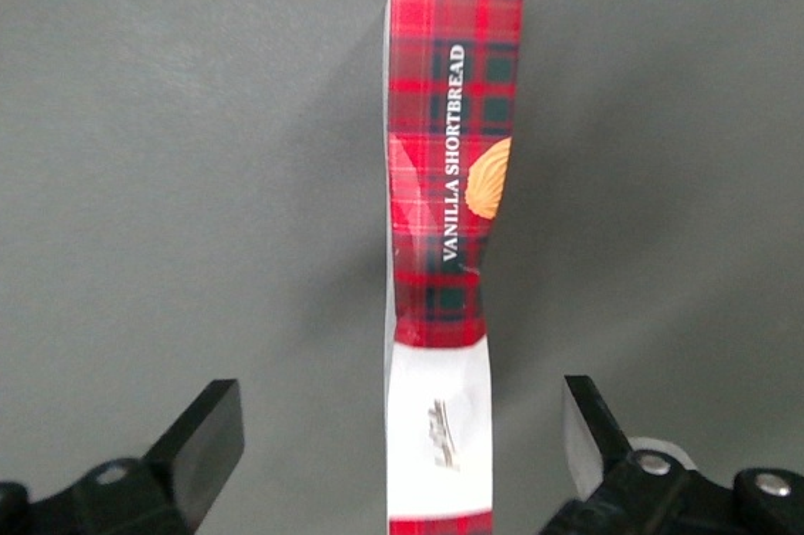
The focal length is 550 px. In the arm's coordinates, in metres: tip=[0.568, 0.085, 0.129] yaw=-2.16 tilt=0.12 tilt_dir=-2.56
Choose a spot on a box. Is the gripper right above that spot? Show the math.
Box: pixel (449, 227)
Where the gripper would land: (394, 336)
Offset right in the image ≈ 0.020 m
Offset up in the image ≈ 0.039 m
Image right, in the arm's axes = (cos(yaw), sin(yaw)) = (cos(-2.16), sin(-2.16)) = (-0.556, -0.831)
Image up, in the arm's axes = (-sin(yaw), cos(yaw)) = (0.831, -0.556)
Move = offset right × image right + offset up × image up = 0.020 × (-0.556, -0.831) + 0.039 × (0.831, -0.556) = (0.021, -0.038) m
New position = tip + move = (0.568, 0.085) + (0.021, -0.038) = (0.589, 0.047) m
Distance to move = √(0.021² + (-0.038)²) = 0.043 m
Lined up (within 0.02 m)? 0.043 ≥ 0.02, so no
